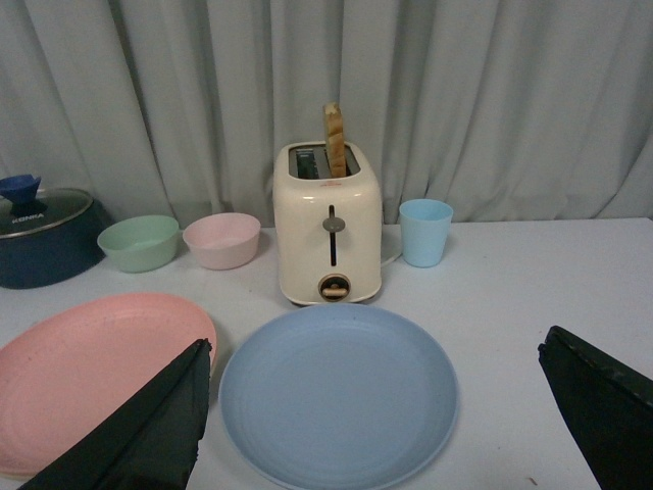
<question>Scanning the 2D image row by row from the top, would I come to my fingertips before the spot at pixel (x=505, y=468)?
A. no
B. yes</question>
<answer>B</answer>
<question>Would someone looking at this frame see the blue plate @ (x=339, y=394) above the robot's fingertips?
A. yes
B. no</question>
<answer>B</answer>
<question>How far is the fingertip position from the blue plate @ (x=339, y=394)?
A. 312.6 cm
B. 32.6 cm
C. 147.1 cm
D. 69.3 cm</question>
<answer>B</answer>
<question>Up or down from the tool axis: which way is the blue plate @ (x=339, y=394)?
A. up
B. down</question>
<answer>B</answer>
